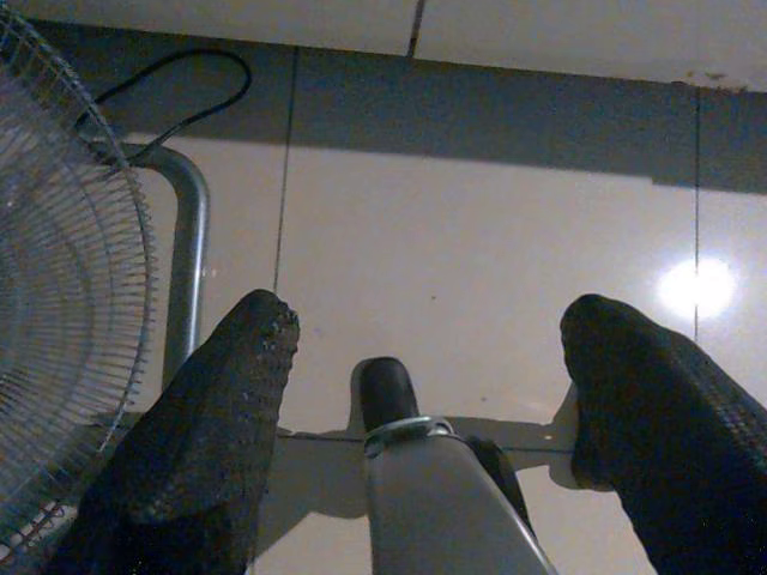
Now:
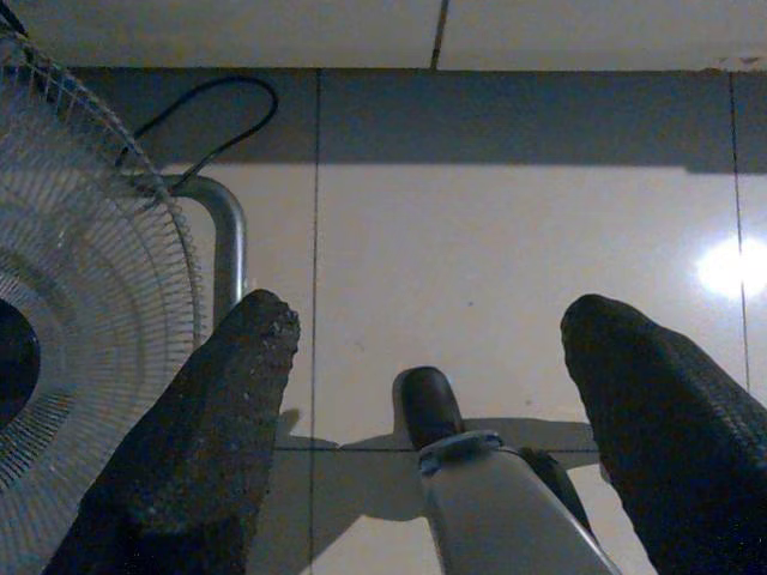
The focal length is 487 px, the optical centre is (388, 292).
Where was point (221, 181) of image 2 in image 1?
[186, 154]
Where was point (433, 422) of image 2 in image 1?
[388, 413]
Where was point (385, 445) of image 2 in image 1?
[337, 434]
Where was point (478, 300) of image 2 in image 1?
[442, 294]
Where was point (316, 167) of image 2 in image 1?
[287, 148]
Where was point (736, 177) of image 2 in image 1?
[697, 191]
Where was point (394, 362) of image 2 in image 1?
[354, 351]
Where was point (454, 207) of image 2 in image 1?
[424, 200]
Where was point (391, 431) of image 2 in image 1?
[346, 421]
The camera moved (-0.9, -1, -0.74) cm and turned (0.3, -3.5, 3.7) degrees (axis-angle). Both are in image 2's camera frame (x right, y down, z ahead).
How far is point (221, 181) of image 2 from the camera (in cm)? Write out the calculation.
Same point in image 1: (186, 154)
Lens distortion: small
With the camera's turn undone = (186, 154) rotated by (-0.3, 3.5, -3.7) degrees = (212, 172)
Shift in x = 212 - 221 = -9 px, too small to triangulate
Depth by eye ≈ 64.6 cm
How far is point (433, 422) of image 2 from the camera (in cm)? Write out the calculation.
Same point in image 1: (388, 413)
Lens distortion: small
With the camera's turn undone = (388, 413) rotated by (-0.3, 3.5, -3.7) degrees = (426, 415)
Shift in x = 426 - 433 = -7 px, too small to triangulate
Depth by eye ≈ 60.3 cm
